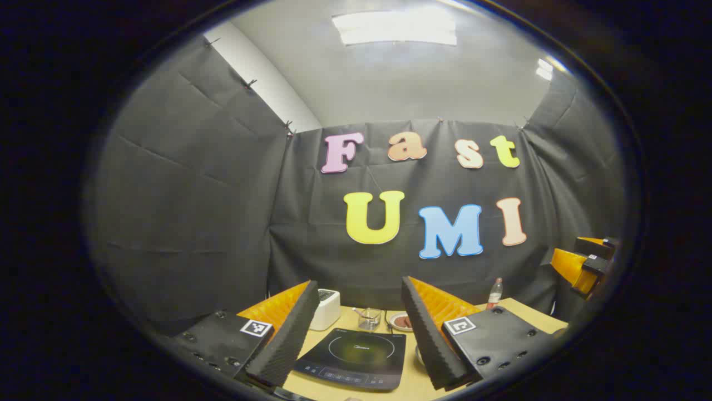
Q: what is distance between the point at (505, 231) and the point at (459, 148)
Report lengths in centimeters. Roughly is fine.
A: Somewhere around 76 cm.
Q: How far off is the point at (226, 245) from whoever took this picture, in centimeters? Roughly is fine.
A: 78 cm from the camera.
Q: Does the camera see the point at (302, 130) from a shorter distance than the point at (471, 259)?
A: no
